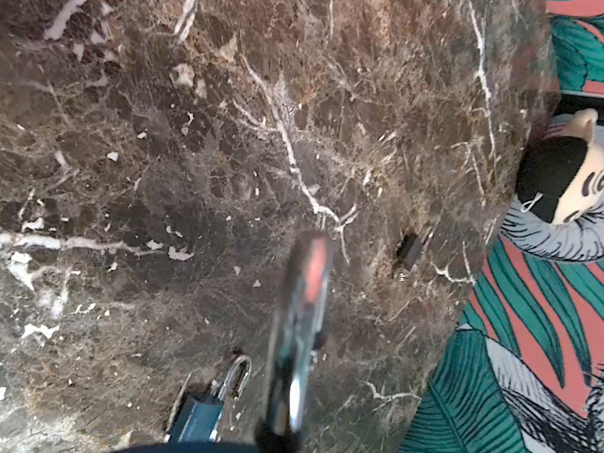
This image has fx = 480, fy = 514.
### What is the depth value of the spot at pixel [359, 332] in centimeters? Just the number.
52.5

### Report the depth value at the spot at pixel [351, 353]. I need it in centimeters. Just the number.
52.5

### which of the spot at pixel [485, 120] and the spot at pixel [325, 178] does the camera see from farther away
spot at pixel [485, 120]

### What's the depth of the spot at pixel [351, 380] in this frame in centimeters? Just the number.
54.3

